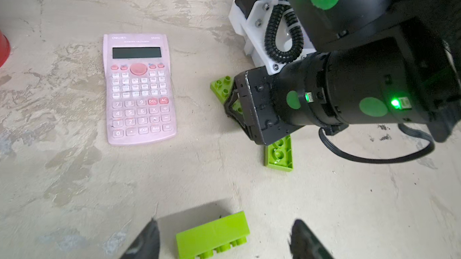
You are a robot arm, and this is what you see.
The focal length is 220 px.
**Centered and lined up on top of the pink calculator at (141, 109), would the lime green lego at (223, 233) extend past both ends of it?**
No

**If the pink calculator at (141, 109) were pushed straight toward the lime green lego at (223, 233), which way would it move from the camera's view, right or left?**
Right

**Which side should I shove the pink calculator at (141, 109) from, right or left, so it slides out of the frame across the closer side edge?**
Right

